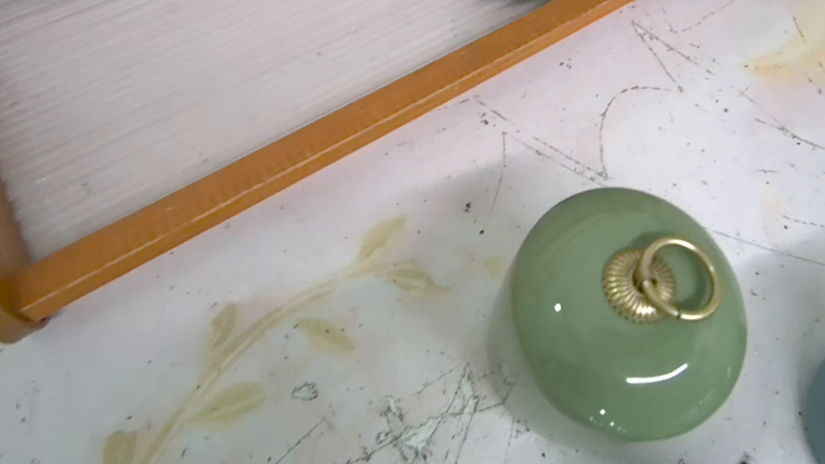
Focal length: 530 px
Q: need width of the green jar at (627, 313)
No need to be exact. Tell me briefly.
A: To fit around the green jar at (627, 313), the fingers should spread 0.07 metres.
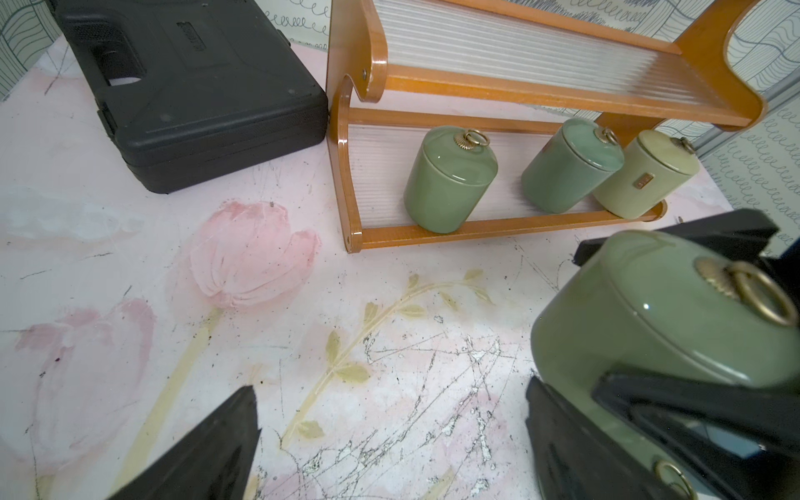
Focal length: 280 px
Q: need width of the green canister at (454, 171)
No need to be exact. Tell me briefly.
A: To fit around the green canister at (454, 171), the fingers should spread 0.07 metres.
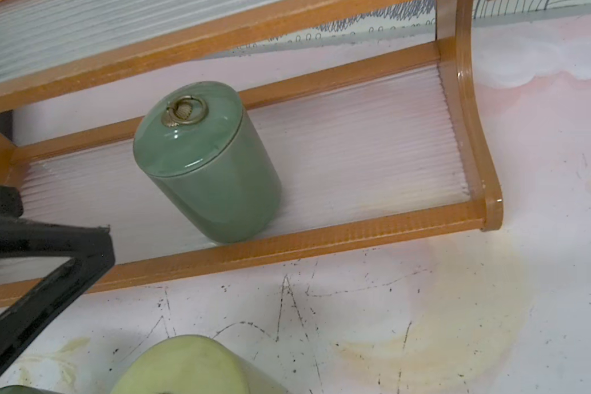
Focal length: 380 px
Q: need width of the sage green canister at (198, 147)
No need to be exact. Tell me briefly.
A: To fit around the sage green canister at (198, 147), the fingers should spread 0.07 metres.
